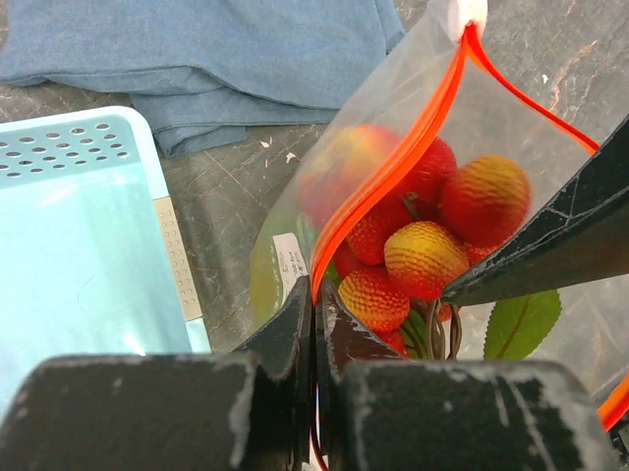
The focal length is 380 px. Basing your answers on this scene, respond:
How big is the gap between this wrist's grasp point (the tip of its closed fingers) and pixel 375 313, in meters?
0.038

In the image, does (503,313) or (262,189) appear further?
(262,189)

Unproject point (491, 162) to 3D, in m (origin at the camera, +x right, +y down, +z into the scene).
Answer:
(0.070, -0.030, 0.157)

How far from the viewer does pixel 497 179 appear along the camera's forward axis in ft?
0.497

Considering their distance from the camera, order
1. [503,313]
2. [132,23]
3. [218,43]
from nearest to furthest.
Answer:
1. [503,313]
2. [132,23]
3. [218,43]

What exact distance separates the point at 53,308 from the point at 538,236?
0.324 meters

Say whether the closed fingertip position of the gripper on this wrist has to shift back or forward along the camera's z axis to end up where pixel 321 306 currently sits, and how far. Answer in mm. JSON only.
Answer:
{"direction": "back", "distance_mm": 38}

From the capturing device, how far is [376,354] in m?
0.077

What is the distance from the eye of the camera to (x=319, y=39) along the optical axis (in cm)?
35.3

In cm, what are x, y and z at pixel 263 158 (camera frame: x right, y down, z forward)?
(-5.1, -6.9, 34.4)

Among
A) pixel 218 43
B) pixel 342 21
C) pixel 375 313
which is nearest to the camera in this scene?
pixel 375 313

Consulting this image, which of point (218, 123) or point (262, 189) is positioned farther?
point (262, 189)

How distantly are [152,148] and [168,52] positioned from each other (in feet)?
0.303

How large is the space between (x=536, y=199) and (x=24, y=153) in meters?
0.455

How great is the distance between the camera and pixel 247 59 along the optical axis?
32.1cm

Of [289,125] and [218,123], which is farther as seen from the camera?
[289,125]

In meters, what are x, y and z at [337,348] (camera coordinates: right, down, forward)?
(0.004, 0.024, 0.081)

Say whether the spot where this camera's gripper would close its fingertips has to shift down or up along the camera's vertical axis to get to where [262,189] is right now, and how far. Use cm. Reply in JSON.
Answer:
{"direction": "up", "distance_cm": 5.9}

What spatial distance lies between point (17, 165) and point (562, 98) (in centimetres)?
52.9

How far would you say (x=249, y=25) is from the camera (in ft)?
1.108

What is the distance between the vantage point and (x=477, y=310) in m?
0.374

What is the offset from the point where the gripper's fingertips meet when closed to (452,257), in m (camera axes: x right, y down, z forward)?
(0.057, -0.010, 0.008)

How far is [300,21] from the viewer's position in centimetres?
34.9

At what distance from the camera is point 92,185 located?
305 millimetres

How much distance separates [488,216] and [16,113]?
354 mm

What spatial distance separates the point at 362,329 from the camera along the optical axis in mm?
94

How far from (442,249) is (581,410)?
0.129 meters
